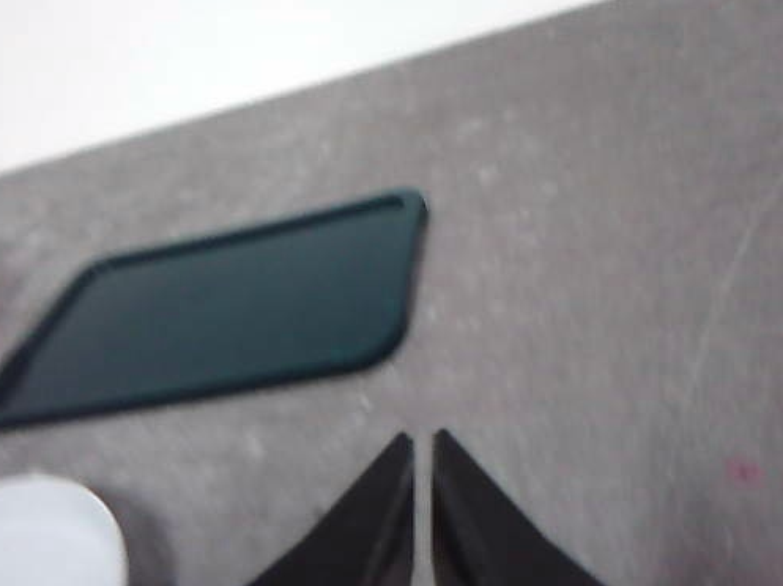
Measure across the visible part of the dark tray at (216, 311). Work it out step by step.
Physical size ≈ 26.9 cm
Edges: (0, 370), (416, 271)
Size in pixels = √((416 − 0)² + (370 − 271)²) = 428 px
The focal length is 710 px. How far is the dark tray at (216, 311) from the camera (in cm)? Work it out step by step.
Distance = focal length × physical size ÷ size in pixels = 710 × 26.9 ÷ 428 = 44.6 cm
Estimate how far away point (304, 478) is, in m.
0.303
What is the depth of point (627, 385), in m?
0.288
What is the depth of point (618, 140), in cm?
44.7
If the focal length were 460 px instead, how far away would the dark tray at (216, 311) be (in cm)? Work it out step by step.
Distance = focal length × physical size ÷ size in pixels = 460 × 26.9 ÷ 428 = 28.9 cm
